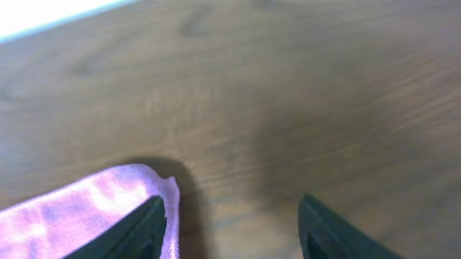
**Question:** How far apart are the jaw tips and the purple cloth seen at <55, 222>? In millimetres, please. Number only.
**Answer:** 203

